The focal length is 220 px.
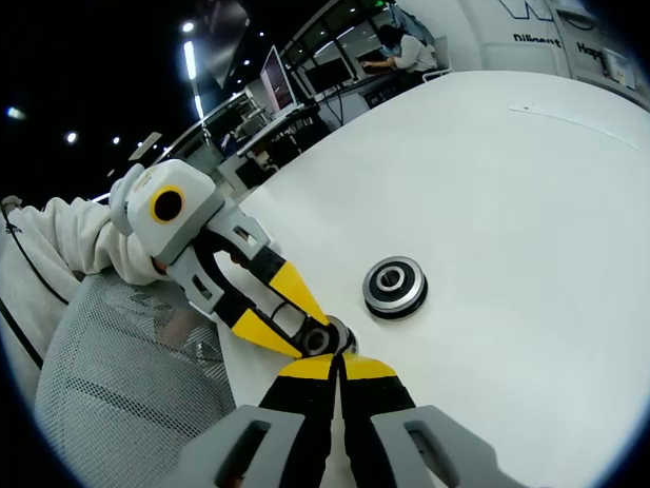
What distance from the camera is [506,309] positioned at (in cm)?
9.5

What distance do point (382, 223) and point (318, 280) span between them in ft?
0.262

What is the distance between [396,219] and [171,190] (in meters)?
0.183

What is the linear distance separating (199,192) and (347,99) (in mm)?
2233

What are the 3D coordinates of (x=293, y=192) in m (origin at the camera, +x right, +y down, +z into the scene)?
(-0.056, -0.091, 0.385)

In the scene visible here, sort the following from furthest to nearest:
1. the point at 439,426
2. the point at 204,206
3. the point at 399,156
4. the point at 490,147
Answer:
1. the point at 399,156
2. the point at 490,147
3. the point at 204,206
4. the point at 439,426

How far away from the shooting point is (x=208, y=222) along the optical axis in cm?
15.1

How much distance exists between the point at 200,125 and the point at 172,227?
4.991 meters

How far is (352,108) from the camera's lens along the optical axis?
1.890 metres

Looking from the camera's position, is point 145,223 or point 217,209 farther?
point 217,209

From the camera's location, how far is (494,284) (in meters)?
0.109

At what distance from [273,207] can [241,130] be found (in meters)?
3.769

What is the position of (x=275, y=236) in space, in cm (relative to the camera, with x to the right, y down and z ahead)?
(-6.8, -1.0, 30.1)

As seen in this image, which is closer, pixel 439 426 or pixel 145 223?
pixel 439 426

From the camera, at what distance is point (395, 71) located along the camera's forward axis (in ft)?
5.089

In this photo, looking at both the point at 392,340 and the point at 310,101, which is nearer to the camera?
the point at 392,340

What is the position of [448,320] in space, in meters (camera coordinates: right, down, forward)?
(0.073, 0.046, 0.113)

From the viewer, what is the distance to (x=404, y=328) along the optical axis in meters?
0.126

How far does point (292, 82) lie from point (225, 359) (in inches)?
29.37

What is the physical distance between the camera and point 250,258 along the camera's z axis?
0.483ft

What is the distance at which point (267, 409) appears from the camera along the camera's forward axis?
2.08 inches

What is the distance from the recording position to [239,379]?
158 mm

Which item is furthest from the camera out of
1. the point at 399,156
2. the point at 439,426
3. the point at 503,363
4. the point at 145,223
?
the point at 399,156
